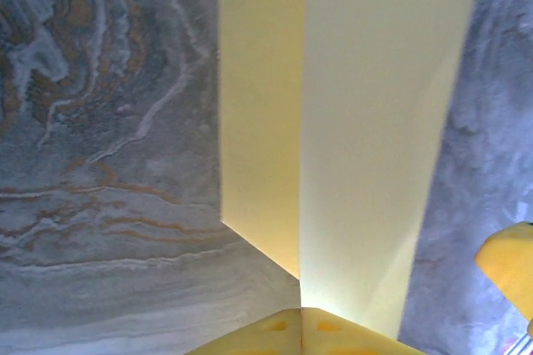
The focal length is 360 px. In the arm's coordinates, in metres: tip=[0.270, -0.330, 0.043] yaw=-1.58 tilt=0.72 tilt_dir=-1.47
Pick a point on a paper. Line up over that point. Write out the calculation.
Paper: pixel (361, 140)
Going straight down, the gripper lands at: (239, 280)
Gap right in the image: about 0.049 m
Gap up in the image: about 0.039 m
Image right, in the arm's axes = (cos(yaw), sin(yaw)) = (cos(-1.58), sin(-1.58)) = (-0.009, -1.000)
Image up, in the arm's axes = (-sin(yaw), cos(yaw)) = (1.000, -0.009)
Move = gap right * image right + gap up * image up = 0.049 * (-0.009, -1.000) + 0.039 * (1.000, -0.009) = (0.039, -0.049) m
Target = tip + move = (0.270, -0.330) + (0.039, -0.049) = (0.309, -0.379) m
Length of the move = sqrt(0.039^2 + (-0.049)^2) = 0.063 m
Lined up before the move (within 0.02 m)? 0.063 >= 0.02, so no
